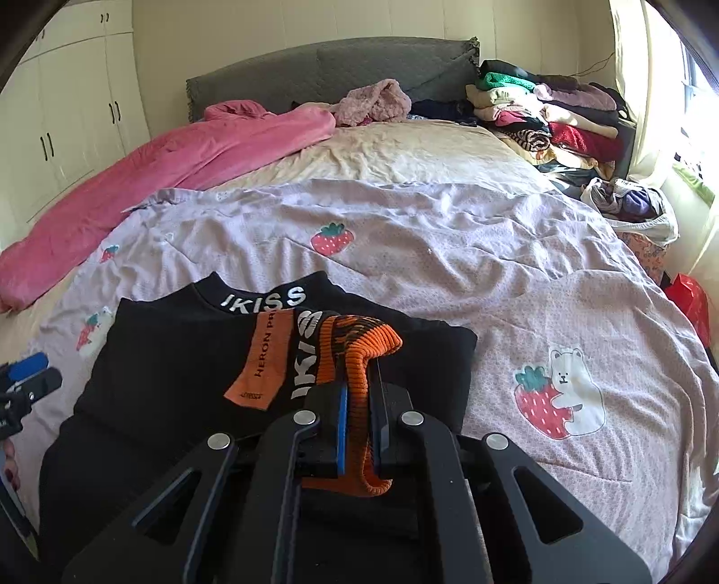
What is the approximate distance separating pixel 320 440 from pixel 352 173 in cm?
62.1

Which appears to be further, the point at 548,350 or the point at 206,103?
the point at 206,103

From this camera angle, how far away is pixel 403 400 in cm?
8.6

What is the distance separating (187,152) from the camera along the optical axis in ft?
2.15

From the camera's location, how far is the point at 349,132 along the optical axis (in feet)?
3.47

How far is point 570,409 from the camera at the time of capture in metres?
0.16

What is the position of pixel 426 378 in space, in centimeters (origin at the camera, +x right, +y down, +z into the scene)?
(4.8, 5.7, 18.0)

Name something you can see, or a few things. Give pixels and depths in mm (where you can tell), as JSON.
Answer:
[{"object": "pink blanket", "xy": [157, 166], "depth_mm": 612}, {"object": "grey headboard", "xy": [341, 68], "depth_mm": 1342}, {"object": "red bag", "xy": [688, 300]}, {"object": "lilac strawberry-print sheet", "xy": [450, 251], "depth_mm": 293}]

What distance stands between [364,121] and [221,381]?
1.43 metres

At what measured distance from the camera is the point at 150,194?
1.947 ft

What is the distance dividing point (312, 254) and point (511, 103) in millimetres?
1433

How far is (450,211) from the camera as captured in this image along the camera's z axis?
1.287 feet

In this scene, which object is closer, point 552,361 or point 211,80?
point 552,361

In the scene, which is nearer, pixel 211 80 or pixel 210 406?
pixel 210 406

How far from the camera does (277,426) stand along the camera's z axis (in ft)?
0.23

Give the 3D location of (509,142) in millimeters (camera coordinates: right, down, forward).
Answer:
(758, -762, 1063)

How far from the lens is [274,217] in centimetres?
39.9

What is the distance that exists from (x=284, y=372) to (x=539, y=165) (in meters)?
1.49
